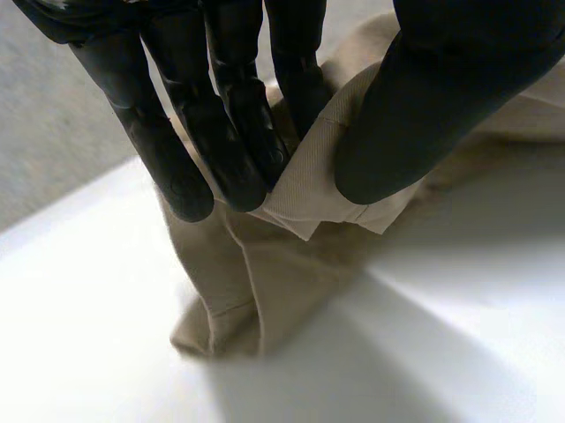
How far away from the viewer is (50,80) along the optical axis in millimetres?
522

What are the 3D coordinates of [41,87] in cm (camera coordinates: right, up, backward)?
(-36.5, 19.2, -52.0)

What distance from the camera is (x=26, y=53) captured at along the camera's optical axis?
501mm

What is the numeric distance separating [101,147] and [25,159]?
10.9 cm

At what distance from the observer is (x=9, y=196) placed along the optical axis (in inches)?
21.30

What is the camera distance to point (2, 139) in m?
0.516

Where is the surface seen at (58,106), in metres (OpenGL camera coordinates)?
(-0.350, 0.169, -0.535)

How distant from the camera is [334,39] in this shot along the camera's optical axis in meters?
0.708

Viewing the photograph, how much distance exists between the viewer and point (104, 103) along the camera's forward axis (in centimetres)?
56.2

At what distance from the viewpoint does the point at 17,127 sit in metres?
0.520

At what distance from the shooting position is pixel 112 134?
57.9cm

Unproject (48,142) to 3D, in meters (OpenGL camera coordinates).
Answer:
(-0.371, 0.114, -0.543)

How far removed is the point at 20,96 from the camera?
1.679 ft
